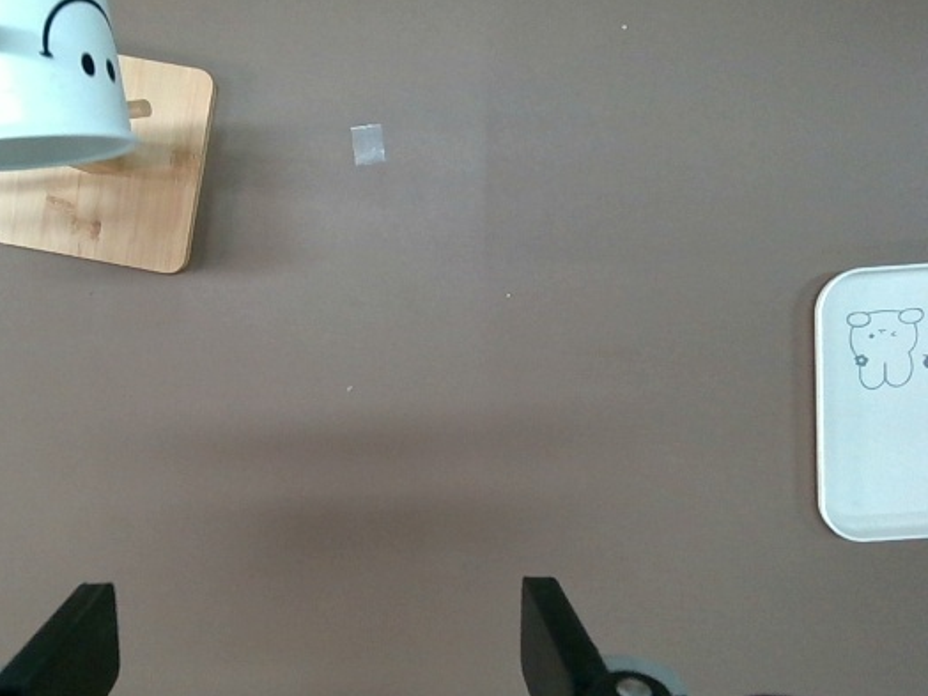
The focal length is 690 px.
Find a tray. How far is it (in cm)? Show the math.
Position in the image: (870, 316)
Edges: (871, 268), (871, 541)
Size in pixels = 541 - 268 = 273 px
Physical size ~ 22.0 cm
Depth = focal length * physical size / size in pixels = 690 * 22.0 / 273 = 55.6 cm
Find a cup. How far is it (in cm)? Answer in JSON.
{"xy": [4, 73], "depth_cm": 26.7}
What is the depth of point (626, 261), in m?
0.539
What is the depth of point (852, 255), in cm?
53.5
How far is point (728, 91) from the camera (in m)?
0.528
